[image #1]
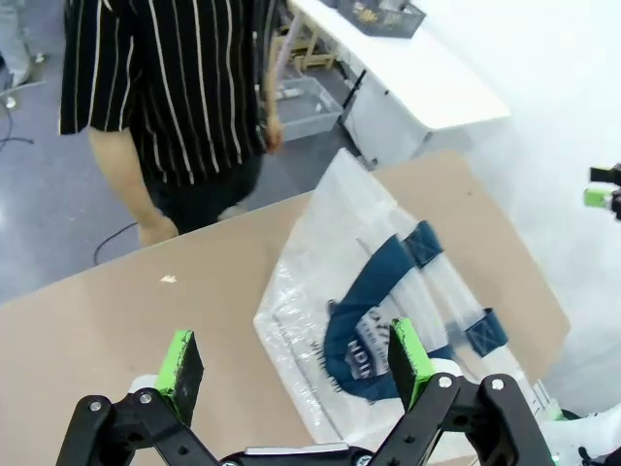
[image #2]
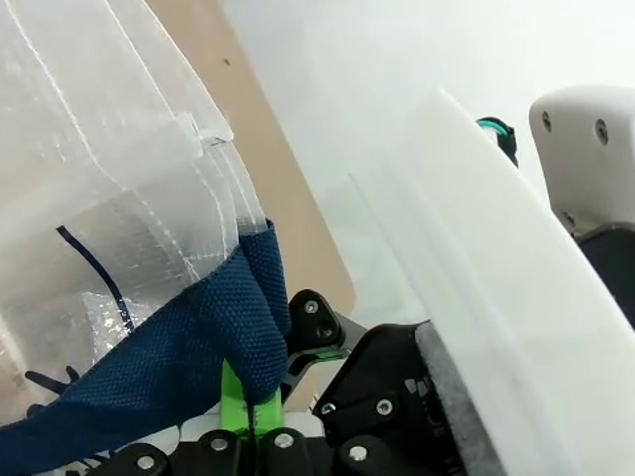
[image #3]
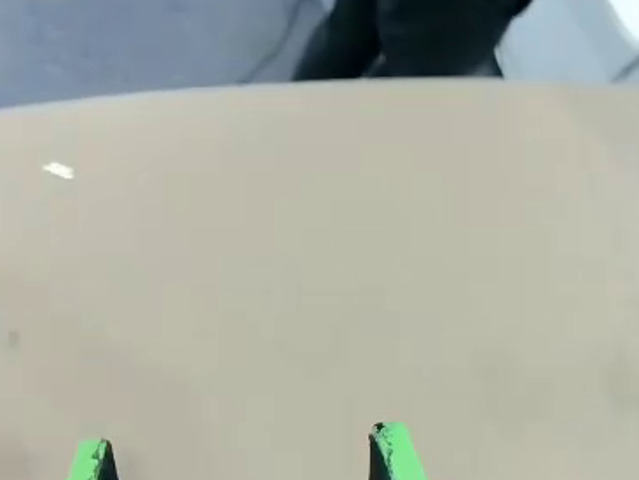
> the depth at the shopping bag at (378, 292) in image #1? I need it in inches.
About 15.3 inches from the camera.
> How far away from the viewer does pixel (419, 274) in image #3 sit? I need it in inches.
It's 21.1 inches away.
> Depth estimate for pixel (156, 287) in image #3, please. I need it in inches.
18.5 inches from the camera.
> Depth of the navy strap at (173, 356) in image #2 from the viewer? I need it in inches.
5.3 inches, roughly.
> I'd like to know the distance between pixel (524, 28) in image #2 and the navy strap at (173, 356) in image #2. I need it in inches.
The distance is about 42.9 inches.
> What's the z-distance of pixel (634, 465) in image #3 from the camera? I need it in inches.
About 20.6 inches from the camera.
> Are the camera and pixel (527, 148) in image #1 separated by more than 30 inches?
Yes.
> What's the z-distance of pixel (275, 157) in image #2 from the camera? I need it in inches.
About 28.5 inches from the camera.
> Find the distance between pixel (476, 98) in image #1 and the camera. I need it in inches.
Around 40.6 inches.
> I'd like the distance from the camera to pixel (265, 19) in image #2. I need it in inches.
46.1 inches, roughly.
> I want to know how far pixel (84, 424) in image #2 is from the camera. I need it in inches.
Roughly 5.4 inches from the viewpoint.
